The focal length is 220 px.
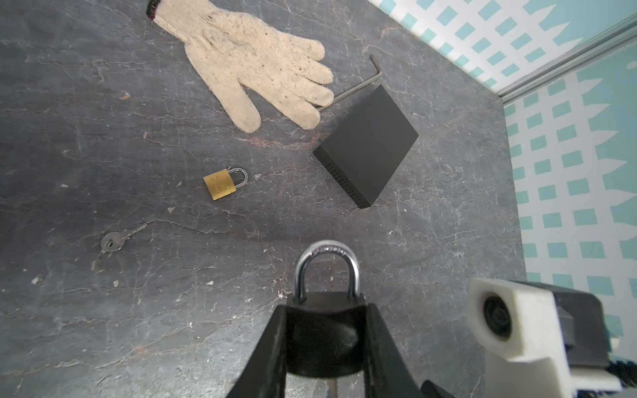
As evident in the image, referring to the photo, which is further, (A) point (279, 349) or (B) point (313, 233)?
(B) point (313, 233)

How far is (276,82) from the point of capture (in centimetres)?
28.7

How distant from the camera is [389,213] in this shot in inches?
13.14

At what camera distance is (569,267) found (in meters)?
0.448

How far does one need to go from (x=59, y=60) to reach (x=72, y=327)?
21.3cm

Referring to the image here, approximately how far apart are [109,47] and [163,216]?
165 millimetres

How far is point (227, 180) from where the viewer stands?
0.230 meters

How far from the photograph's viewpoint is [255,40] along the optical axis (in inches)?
11.21

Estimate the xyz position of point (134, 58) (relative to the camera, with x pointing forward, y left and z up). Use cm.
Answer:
(22.6, 19.2, 12.7)

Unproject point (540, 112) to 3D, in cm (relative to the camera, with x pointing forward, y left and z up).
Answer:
(55.3, -54.2, 18.5)

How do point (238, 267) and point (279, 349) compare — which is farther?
point (238, 267)

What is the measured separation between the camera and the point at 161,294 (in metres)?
0.197

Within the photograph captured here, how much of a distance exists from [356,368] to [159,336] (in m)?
0.195

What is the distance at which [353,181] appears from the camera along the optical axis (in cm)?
28.5

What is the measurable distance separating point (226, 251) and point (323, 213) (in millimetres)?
120

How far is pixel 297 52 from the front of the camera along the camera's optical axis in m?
0.309

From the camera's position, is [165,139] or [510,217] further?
[510,217]

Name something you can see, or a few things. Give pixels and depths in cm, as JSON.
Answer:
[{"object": "desk", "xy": [138, 310], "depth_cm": 18.8}]
